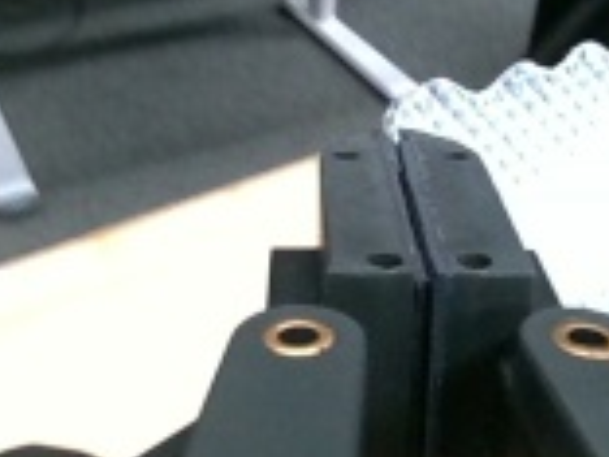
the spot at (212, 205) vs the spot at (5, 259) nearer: spot at (212, 205)
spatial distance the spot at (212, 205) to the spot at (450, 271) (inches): 12.9
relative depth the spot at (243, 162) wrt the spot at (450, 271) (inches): 54.0
